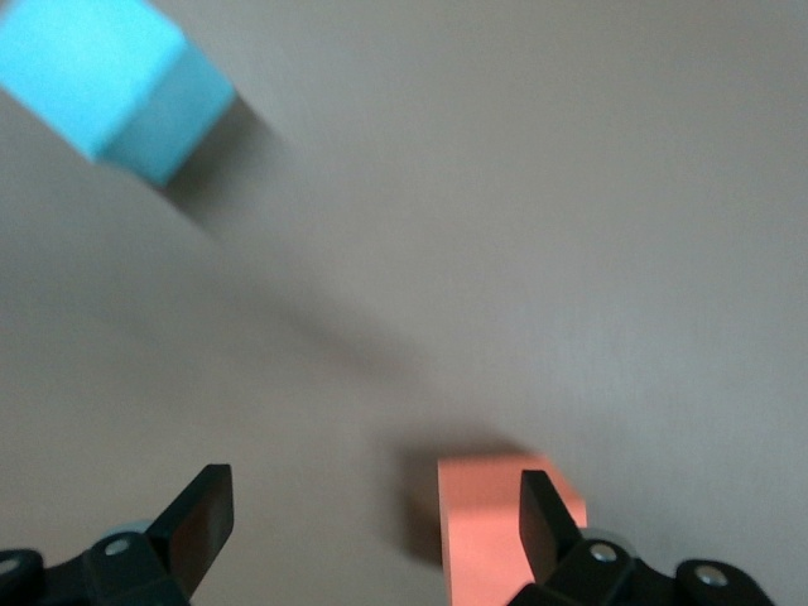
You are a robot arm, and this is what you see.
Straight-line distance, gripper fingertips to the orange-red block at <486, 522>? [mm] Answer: 63 millimeters.
